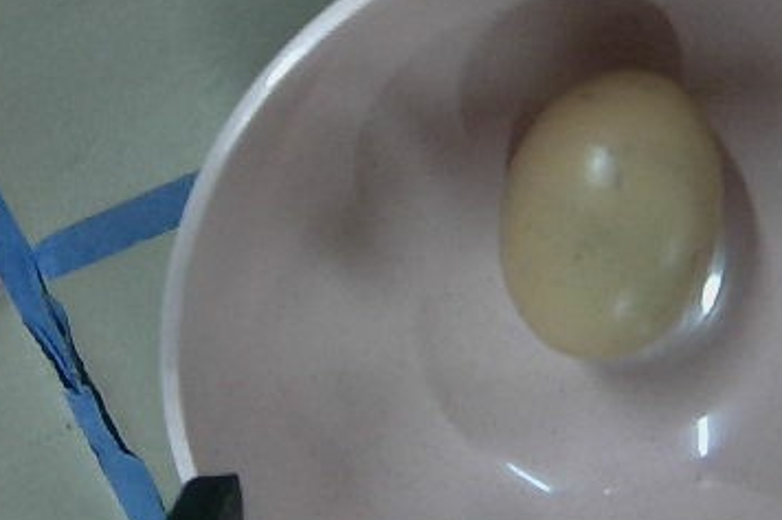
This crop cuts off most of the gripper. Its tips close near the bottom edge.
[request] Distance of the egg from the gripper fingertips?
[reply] 0.057 metres
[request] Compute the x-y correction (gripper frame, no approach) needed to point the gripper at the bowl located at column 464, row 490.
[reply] left 0.013 metres; down 0.025 metres
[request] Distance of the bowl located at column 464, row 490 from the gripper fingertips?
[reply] 0.061 metres
